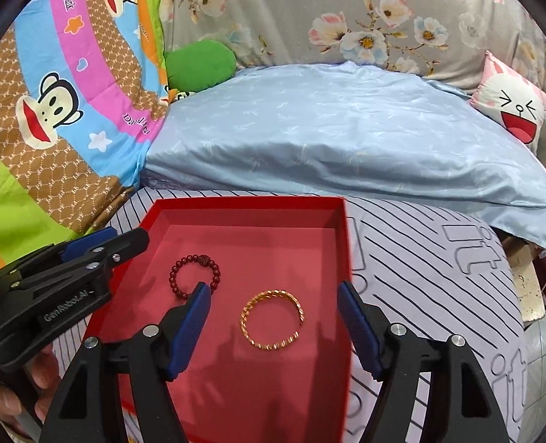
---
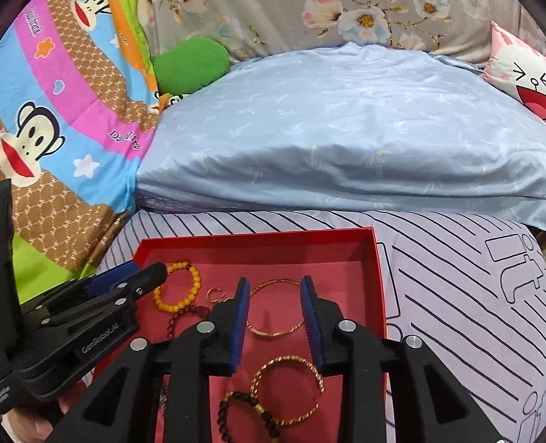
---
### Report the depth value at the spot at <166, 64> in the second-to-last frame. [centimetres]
71.2

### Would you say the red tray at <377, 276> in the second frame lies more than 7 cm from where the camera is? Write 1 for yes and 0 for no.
1

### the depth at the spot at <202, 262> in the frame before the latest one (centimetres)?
24.5

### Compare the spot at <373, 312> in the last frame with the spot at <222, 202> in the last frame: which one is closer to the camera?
spot at <373, 312> in the last frame

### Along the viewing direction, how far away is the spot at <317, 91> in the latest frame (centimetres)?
41.6

